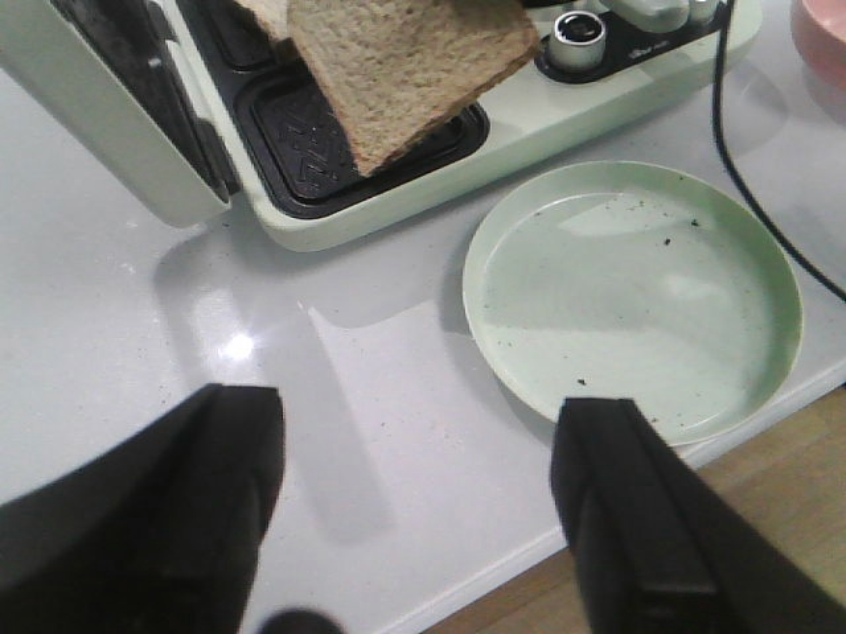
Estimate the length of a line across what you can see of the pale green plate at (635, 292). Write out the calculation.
Physical size ≈ 18.3 cm
Edge pixels: (464, 264), (802, 333)
Size in the image = √((802 − 464)² + (333 − 264)²) = 345 px
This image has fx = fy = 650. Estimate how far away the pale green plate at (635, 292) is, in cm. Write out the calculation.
Depth = focal length × physical size ÷ size in the image = 650 × 18.3 ÷ 345 = 34.5 cm
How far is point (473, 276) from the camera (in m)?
0.384
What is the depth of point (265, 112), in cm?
39.8
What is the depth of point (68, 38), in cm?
21.9
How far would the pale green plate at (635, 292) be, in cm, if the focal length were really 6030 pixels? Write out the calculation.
Depth = focal length × physical size ÷ size in the image = 6030 × 18.3 ÷ 345 = 319.9 cm
